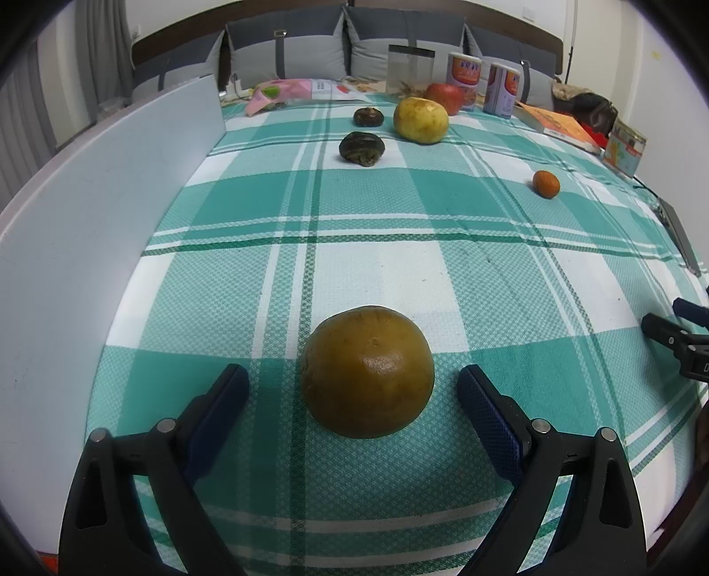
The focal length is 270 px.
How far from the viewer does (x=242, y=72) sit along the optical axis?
2.780ft

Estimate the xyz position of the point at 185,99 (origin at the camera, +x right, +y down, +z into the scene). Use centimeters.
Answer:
(-17.4, -20.5, 19.5)

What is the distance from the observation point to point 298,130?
0.302 metres

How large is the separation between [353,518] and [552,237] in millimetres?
229

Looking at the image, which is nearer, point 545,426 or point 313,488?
point 545,426

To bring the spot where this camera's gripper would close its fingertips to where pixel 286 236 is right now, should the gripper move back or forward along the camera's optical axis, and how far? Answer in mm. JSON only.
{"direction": "forward", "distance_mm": 40}

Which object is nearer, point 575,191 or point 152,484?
point 152,484

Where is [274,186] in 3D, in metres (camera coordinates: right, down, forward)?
(-0.063, -0.089, 0.211)

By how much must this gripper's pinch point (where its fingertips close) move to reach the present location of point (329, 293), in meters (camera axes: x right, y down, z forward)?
(-0.011, -0.035, 0.012)

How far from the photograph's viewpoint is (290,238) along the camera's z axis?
0.169m

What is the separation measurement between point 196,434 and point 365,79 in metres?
1.333

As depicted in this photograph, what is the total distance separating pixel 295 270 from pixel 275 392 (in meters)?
0.071

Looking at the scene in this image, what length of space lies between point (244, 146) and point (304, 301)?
0.254 meters

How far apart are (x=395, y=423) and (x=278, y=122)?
1.322 feet

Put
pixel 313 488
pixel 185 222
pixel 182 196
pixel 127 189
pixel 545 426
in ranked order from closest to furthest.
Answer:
pixel 545 426, pixel 313 488, pixel 127 189, pixel 185 222, pixel 182 196

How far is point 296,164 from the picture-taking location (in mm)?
236

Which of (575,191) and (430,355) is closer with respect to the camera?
(430,355)

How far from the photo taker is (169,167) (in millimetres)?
195

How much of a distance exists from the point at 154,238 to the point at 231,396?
0.166 m

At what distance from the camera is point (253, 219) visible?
7.25 inches

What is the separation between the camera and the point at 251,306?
137 millimetres

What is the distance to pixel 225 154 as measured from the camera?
0.883 ft

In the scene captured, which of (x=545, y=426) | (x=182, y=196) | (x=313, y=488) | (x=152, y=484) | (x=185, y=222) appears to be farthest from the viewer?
(x=182, y=196)

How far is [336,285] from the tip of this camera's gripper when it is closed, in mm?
42

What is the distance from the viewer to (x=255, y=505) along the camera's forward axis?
0.078 meters

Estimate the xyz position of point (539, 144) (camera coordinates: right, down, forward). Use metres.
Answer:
(0.321, -0.254, 0.333)

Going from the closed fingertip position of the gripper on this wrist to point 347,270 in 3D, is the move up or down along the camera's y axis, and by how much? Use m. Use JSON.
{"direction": "up", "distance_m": 0.047}
